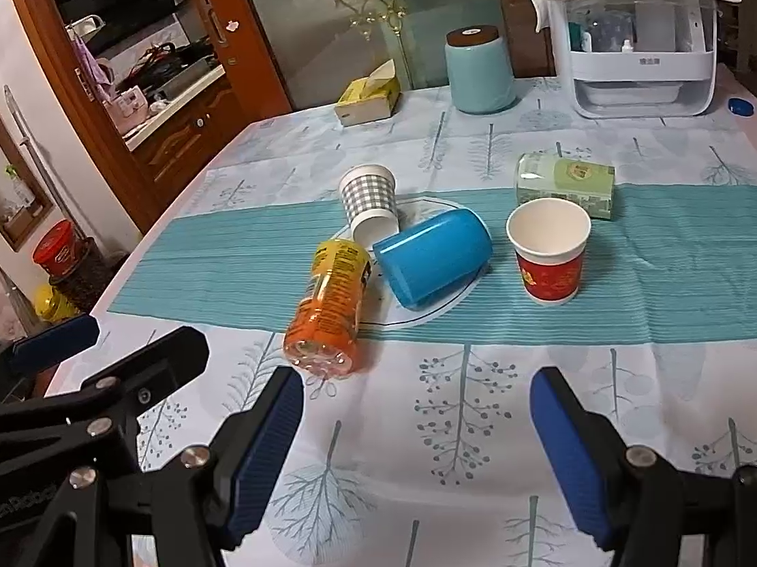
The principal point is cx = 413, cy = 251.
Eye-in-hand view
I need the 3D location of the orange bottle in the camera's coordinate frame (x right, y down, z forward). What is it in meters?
(-0.077, 0.060, 0.331)
